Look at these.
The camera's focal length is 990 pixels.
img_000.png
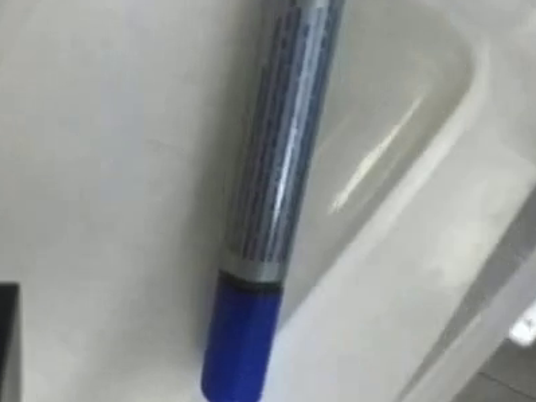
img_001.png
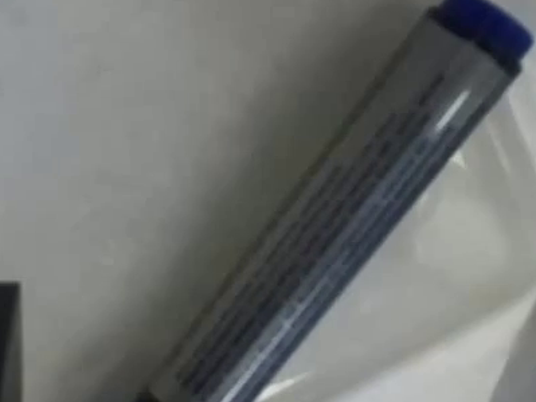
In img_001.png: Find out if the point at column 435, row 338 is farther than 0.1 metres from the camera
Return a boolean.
true
